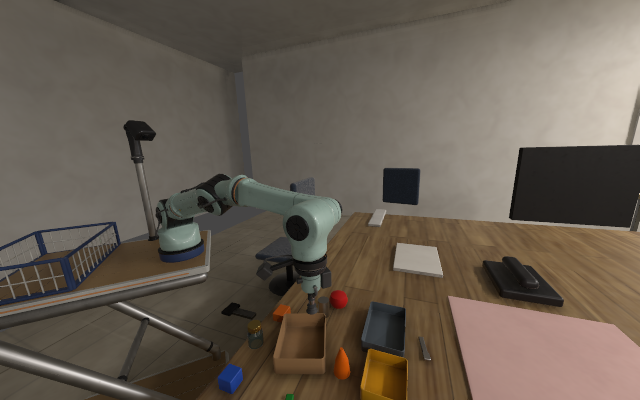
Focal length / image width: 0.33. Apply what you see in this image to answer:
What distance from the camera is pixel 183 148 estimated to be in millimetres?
4770

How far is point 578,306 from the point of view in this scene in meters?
0.974

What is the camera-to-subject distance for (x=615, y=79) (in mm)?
3093

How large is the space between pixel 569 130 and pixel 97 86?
692.8 centimetres

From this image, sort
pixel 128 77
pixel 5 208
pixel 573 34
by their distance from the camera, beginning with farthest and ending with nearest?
pixel 128 77
pixel 573 34
pixel 5 208

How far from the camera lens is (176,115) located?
4594 millimetres

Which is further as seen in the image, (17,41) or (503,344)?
(17,41)

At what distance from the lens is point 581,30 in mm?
3108

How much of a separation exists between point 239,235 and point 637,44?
606.5 centimetres

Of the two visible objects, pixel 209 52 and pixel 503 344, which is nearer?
pixel 503 344

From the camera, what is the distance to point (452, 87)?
12.308ft

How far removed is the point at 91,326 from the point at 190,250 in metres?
1.908

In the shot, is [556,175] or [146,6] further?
[146,6]

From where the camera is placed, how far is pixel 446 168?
4032 mm

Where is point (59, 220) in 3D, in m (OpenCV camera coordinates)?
(-3.503, 0.276, 3.124)

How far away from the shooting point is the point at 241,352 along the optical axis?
80.5 centimetres

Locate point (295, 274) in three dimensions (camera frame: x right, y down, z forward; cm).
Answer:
(-26.2, 79.6, 248.3)

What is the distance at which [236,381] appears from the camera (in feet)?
2.227

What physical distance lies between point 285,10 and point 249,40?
119.8 centimetres

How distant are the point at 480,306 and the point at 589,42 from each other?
174.28 inches

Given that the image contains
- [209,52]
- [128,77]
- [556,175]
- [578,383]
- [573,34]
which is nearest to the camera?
[578,383]

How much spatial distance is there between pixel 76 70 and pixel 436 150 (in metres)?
5.522

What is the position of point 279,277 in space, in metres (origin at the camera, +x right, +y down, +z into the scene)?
(-0.425, 0.814, 2.440)
